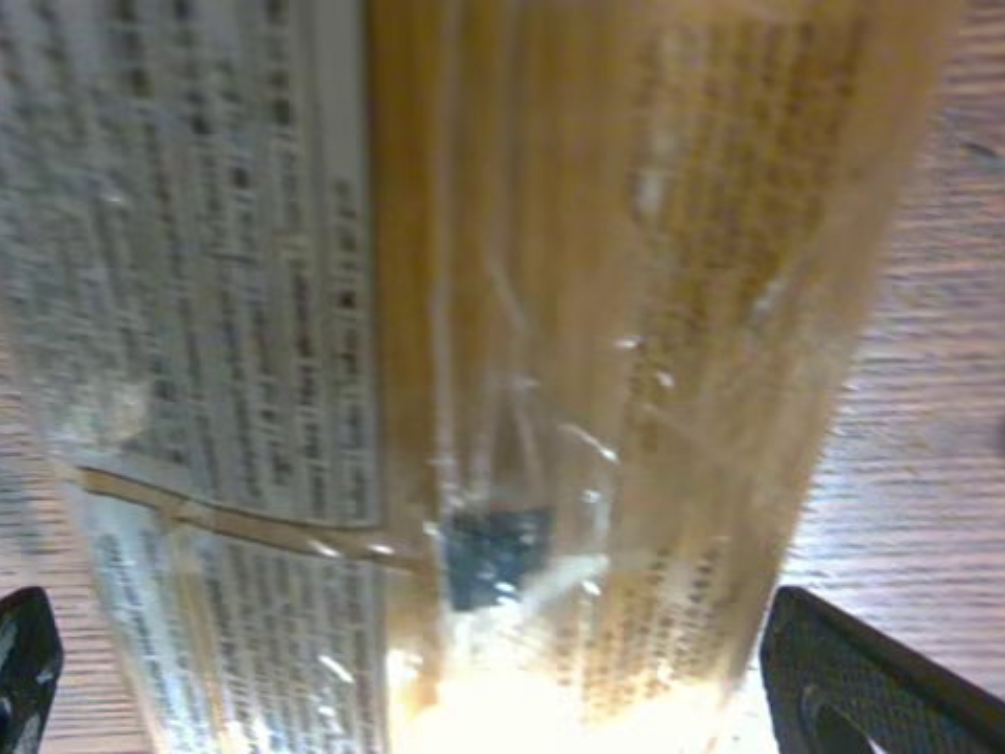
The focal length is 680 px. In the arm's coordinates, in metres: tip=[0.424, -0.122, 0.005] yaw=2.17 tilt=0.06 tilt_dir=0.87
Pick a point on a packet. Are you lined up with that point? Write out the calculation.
Packet: at (444, 359)
Spot straight below the gripper: (415, 561)
Error right in the picture ≈ 0.001 m
Error up in the picture ≈ 0.054 m
Picture right, in the arm's axes = (cos(yaw), sin(yaw)) = (cos(2.17), sin(2.17)) = (-0.564, 0.826)
Picture up, in the arm's axes = (-sin(yaw), cos(yaw)) = (-0.826, -0.564)
Move = error right * picture right + error up * picture up = 0.001 * (-0.564, 0.826) + 0.054 * (-0.826, -0.564) = (-0.045, -0.030) m
Goal = tip + move = (0.424, -0.122) + (-0.045, -0.030) = (0.379, -0.152) m
Length of the move = sqrt((-0.045)^2 + (-0.030)^2) = 0.054 m
Lined up (within 0.02 m)? 0.054 >= 0.02, so no
